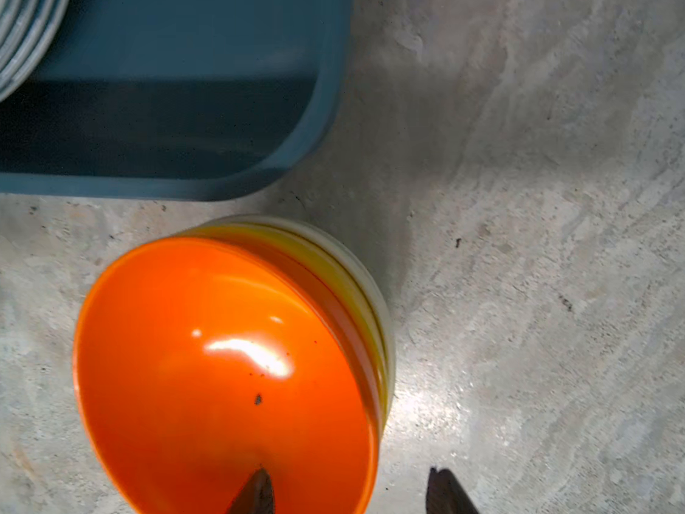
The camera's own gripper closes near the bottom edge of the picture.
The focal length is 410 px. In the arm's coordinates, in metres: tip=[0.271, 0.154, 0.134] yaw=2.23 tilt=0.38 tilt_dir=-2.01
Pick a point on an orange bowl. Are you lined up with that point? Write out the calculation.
Orange bowl: at (221, 398)
Spot straight below the gripper: (360, 424)
Offset right in the image ≈ -0.058 m
Offset up in the image ≈ -0.009 m, ignoring height (the point only appears above the landing spot because of the viewpoint)
Image right, in the arm's axes = (cos(yaw), sin(yaw)) = (cos(2.23), sin(2.23)) = (-0.612, 0.790)
Image up, in the arm's axes = (-sin(yaw), cos(yaw)) = (-0.790, -0.612)
Move = offset right × image right + offset up × image up = -0.058 × (-0.612, 0.790) + (-0.009) × (-0.790, -0.612) = (0.043, -0.040) m
New position = tip + move = (0.271, 0.154) + (0.043, -0.040) = (0.314, 0.114) m
Distance to move = √(0.043² + (-0.040)²) = 0.059 m
Lined up (within 0.02 m)? 0.059 ≥ 0.02, so no
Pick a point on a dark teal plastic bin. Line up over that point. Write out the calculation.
Dark teal plastic bin: at (191, 25)
Spot straight below the gripper: (360, 424)
Offset right in the image ≈ -0.101 m
Offset up in the image ≈ 0.145 m
Image right, in the arm's axes = (cos(yaw), sin(yaw)) = (cos(2.23), sin(2.23)) = (-0.612, 0.790)
Image up, in the arm's axes = (-sin(yaw), cos(yaw)) = (-0.790, -0.612)
Move = offset right × image right + offset up × image up = -0.101 × (-0.612, 0.790) + 0.145 × (-0.790, -0.612) = (-0.053, -0.169) m
New position = tip + move = (0.271, 0.154) + (-0.053, -0.169) = (0.218, -0.015) m
Distance to move = √((-0.053)² + (-0.169)²) = 0.177 m
Already lined up (within 0.02 m)? 0.177 ≥ 0.02, so no
